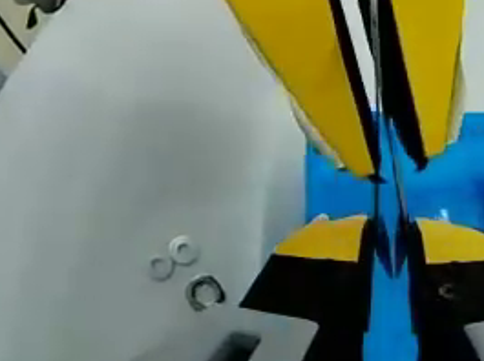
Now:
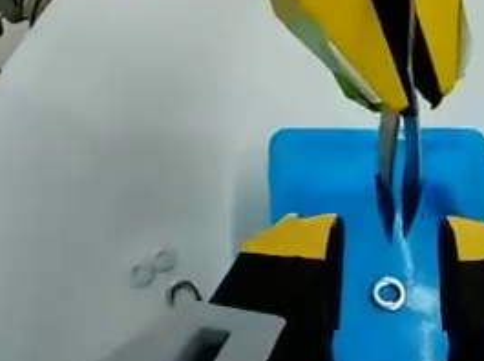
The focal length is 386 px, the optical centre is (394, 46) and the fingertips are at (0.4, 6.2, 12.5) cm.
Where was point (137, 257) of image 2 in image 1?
[158, 249]
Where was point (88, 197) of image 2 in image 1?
[109, 186]
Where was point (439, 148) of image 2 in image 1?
out of view
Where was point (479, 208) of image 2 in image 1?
out of view
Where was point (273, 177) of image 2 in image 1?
[309, 173]
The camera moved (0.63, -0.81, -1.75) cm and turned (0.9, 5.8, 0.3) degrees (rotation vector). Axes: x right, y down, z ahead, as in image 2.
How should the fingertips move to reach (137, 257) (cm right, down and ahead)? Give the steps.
Match in image 1: (158, 249)
Lens distortion: too large to triangulate
Estimated depth ≈ 14.8 cm
Right of the camera ≈ -13.6 cm
Down from the camera ≈ 11.3 cm
Offset = (right, down, depth) − fingertips = (-13.6, 11.3, 14.8) − (0.4, 6.2, 12.5) = (-14.0, 5.1, 2.3) cm
Between the fingers? no
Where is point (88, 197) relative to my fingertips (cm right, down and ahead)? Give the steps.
Match in image 1: (109, 186)
Lens distortion: too large to triangulate
Estimated depth ≈ 16.2 cm
Right of the camera ≈ -18.2 cm
Down from the camera ≈ 9.0 cm
Offset = (right, down, depth) − fingertips = (-18.2, 9.0, 16.2) − (0.4, 6.2, 12.5) = (-18.6, 2.8, 3.7) cm
Between the fingers? no
